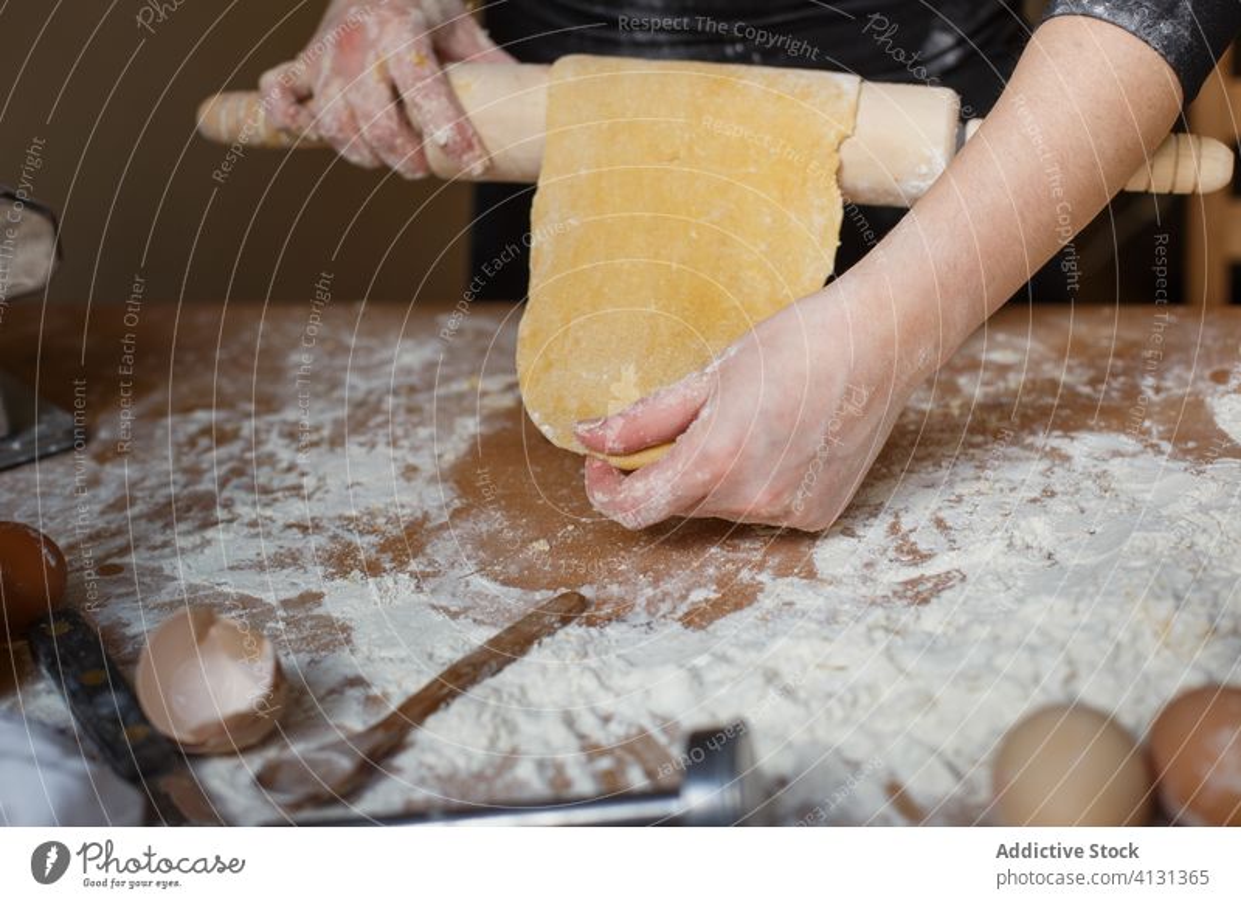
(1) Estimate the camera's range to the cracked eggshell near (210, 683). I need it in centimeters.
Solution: 54.6 cm
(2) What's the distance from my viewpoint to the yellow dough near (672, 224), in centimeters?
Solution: 71.0 cm
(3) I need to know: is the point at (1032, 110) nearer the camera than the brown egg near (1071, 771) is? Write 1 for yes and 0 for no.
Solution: 0
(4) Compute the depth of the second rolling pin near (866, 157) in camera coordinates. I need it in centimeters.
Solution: 69.1 cm
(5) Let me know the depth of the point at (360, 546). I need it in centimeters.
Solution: 65.4 cm
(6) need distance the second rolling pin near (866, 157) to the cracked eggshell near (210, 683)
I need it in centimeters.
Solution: 32.4 cm
